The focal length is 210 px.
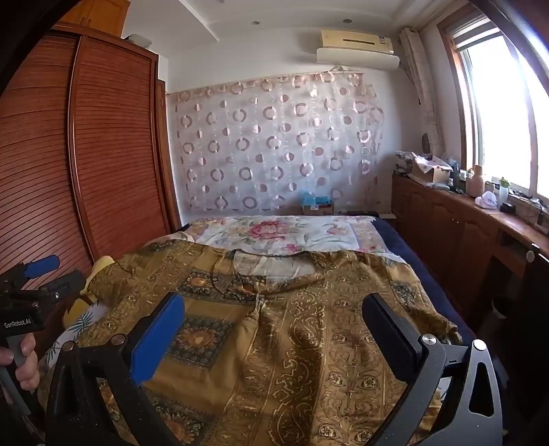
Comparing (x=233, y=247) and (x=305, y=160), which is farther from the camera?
(x=305, y=160)

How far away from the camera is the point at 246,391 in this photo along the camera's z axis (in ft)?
0.647

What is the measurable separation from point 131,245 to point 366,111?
7.633ft

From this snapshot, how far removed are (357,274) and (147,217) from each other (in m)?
1.287

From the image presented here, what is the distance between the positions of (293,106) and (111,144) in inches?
66.68

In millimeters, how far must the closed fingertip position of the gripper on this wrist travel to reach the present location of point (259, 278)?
297

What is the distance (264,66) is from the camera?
171.7 centimetres

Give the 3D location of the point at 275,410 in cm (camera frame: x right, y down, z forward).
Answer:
(0.2, 19.2, 17.1)

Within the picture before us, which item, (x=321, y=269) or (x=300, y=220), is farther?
(x=300, y=220)

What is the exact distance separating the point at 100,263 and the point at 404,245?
1.428 meters

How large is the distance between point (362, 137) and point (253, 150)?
3.745ft

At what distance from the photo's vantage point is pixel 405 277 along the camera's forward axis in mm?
360

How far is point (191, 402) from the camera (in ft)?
0.576

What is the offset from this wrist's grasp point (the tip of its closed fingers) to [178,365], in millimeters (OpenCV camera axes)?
(-132, 144, 100)

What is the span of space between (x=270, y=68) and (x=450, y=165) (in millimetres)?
1967

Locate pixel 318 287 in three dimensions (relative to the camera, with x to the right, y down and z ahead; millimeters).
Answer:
(82, 99, 380)

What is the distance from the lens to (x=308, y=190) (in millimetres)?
2166

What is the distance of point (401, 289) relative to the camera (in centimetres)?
32.9

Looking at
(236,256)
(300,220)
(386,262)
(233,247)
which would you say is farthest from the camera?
(300,220)

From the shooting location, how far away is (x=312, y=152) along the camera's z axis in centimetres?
202.0

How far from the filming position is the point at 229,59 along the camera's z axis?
1.714 m

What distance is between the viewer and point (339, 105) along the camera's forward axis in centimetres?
178.0

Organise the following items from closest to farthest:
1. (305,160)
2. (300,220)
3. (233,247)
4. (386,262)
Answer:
(386,262) < (233,247) < (300,220) < (305,160)

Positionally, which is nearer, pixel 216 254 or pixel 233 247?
pixel 216 254

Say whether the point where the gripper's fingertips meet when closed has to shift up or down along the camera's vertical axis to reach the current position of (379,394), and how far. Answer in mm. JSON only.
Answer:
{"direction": "down", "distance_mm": 145}

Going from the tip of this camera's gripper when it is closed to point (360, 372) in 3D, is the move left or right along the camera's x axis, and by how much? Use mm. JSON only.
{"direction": "right", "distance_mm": 105}

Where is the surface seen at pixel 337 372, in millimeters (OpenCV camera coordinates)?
(76, 166, 206)
